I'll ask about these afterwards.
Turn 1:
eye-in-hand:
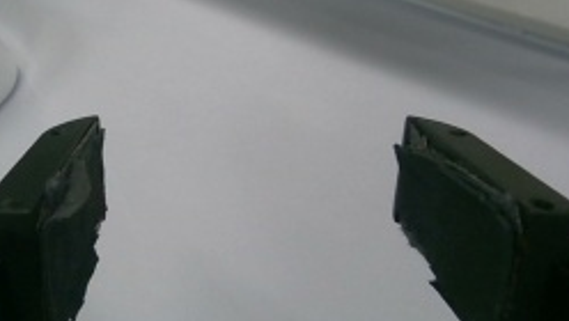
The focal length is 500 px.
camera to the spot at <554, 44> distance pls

~24.6 centimetres

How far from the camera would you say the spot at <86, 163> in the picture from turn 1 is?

~8.7 centimetres

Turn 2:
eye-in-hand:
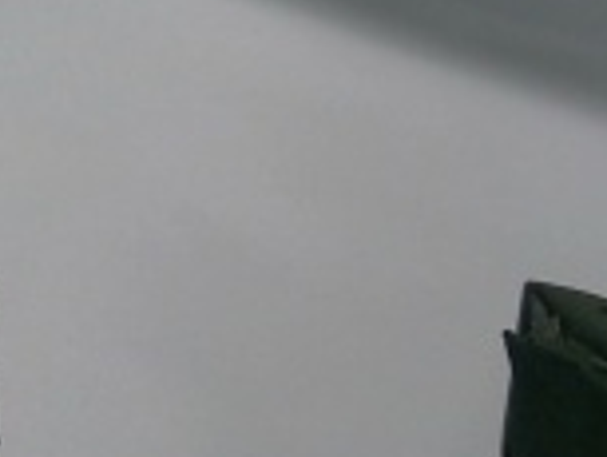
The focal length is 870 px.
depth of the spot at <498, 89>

~24.5 centimetres

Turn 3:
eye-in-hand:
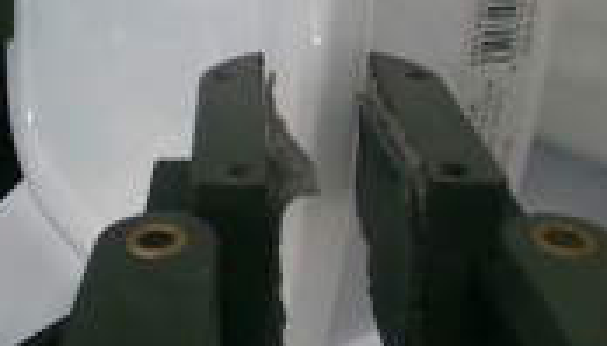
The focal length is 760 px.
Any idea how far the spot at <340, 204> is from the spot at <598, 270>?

~4.0 centimetres

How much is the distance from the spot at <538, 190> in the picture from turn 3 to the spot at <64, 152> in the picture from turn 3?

~25.3 centimetres

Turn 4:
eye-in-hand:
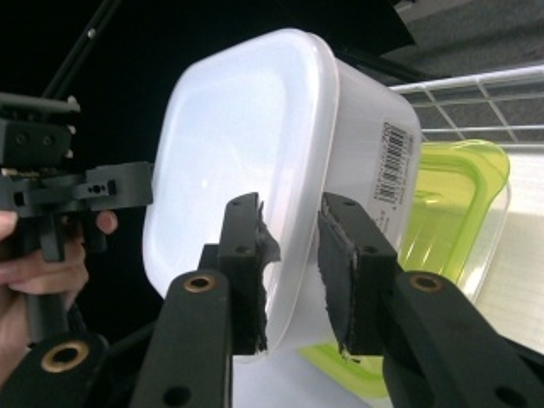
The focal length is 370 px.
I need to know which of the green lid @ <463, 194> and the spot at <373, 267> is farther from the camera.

the green lid @ <463, 194>

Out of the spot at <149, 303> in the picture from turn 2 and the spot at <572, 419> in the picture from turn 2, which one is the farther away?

the spot at <149, 303> in the picture from turn 2

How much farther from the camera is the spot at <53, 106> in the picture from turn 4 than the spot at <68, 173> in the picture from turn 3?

5.9 centimetres

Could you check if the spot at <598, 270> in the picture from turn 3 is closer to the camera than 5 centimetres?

no

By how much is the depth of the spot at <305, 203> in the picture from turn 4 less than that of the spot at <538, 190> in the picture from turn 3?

27.1 centimetres

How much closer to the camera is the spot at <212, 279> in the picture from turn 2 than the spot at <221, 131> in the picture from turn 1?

3.7 centimetres

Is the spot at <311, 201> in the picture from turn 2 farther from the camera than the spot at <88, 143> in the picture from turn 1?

yes

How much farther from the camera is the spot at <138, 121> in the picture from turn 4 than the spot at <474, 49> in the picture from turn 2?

91.4 centimetres

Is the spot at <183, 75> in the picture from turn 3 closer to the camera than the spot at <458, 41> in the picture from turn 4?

yes

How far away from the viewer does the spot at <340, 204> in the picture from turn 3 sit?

~10.2 centimetres

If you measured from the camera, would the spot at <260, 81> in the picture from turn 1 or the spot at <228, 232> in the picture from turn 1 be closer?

the spot at <228, 232> in the picture from turn 1

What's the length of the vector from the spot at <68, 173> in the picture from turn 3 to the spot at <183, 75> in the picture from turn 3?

~6.3 centimetres

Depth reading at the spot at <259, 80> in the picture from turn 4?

~12.5 centimetres

